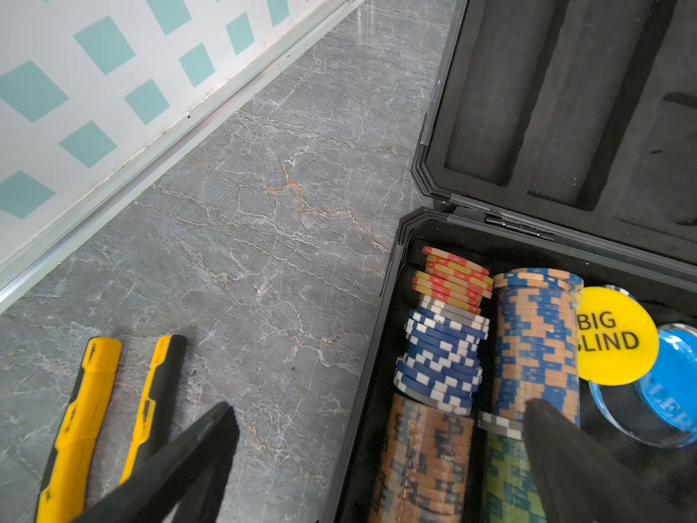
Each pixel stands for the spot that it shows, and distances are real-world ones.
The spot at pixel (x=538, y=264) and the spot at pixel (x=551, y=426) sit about 12.5 cm from each other.
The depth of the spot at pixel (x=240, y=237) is 22.1 cm.
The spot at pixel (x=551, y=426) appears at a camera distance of 7.6 cm.
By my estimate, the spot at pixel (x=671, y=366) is 14.6 cm from the camera.
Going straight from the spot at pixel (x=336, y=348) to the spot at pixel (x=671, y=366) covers 19.3 cm.
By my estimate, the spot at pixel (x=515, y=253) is 17.3 cm from the camera.
